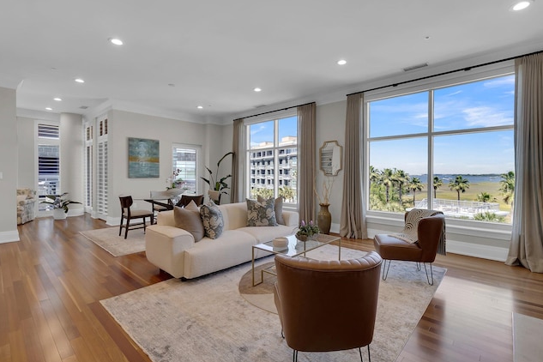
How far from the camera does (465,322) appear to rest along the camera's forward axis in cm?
240

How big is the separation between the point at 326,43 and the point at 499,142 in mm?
3154

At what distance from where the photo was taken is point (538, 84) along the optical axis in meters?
3.66

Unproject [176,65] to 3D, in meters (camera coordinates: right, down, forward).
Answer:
(-1.59, -1.93, 4.46)

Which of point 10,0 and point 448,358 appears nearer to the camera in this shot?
point 448,358

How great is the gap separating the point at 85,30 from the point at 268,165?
4.95 metres

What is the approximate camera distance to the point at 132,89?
5.75 m

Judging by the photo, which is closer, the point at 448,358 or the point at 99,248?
the point at 448,358

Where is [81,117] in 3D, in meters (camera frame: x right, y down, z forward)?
(-5.99, -2.01, 8.40)

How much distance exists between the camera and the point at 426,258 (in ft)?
10.8

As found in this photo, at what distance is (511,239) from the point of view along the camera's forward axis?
391cm

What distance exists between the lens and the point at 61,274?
343 cm

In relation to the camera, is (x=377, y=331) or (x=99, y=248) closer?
(x=377, y=331)

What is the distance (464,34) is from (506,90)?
4.57ft

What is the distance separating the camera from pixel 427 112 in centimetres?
486

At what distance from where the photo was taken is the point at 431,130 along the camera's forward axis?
15.7 feet

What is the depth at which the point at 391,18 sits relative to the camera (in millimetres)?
3090

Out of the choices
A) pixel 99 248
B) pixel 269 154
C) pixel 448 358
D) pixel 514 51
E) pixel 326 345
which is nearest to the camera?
pixel 326 345

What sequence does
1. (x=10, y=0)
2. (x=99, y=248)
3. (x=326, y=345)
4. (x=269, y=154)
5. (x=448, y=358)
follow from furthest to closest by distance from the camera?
(x=269, y=154) > (x=99, y=248) > (x=10, y=0) > (x=448, y=358) > (x=326, y=345)

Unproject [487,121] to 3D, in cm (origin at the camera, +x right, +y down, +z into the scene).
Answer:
(346, -96, 428)

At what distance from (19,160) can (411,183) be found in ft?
33.0

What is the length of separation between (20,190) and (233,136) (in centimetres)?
585

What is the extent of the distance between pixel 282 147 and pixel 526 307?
17.9ft
